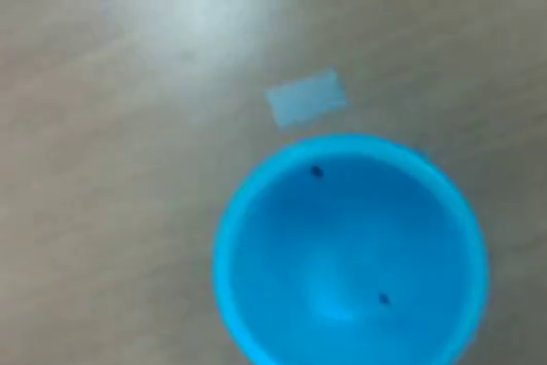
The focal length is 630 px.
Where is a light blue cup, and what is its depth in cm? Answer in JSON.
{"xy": [351, 265], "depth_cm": 29.8}
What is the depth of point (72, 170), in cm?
30.1
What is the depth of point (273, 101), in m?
0.29
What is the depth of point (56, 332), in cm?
32.2
